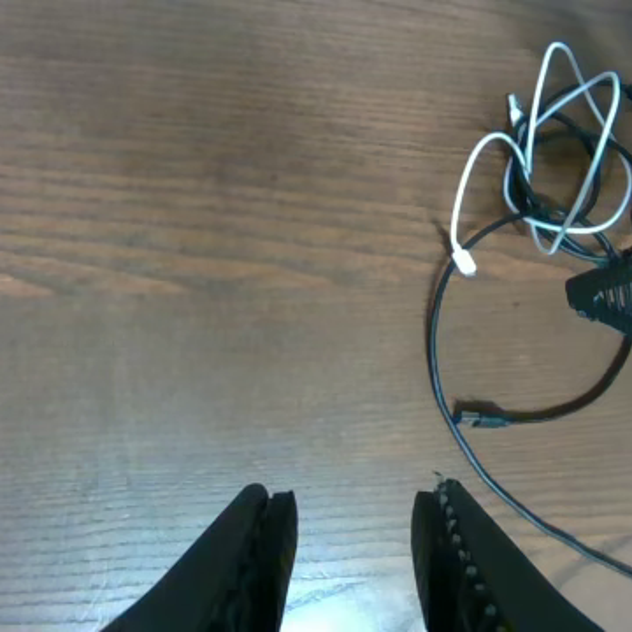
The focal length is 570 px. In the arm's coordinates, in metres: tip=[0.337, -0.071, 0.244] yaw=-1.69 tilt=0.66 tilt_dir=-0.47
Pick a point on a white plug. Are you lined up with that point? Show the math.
White plug: at (462, 257)
Where the gripper would land if it went straight down: (241, 437)
Gap right in the image: about 0.139 m
Gap up in the image: about 0.117 m
Image right, in the arm's axes = (cos(yaw), sin(yaw)) = (cos(-1.69), sin(-1.69)) = (-0.119, -0.993)
Image up, in the arm's axes = (-sin(yaw), cos(yaw)) = (0.993, -0.119)
Move = gap right * image right + gap up * image up = 0.139 * (-0.119, -0.993) + 0.117 * (0.993, -0.119) = (0.100, -0.152) m
Goal = tip + move = (0.337, -0.071) + (0.100, -0.152) = (0.437, -0.223) m
Distance to move = sqrt(0.100^2 + (-0.152)^2) = 0.182 m
Lined up (within 0.02 m)? 0.182 >= 0.02, so no
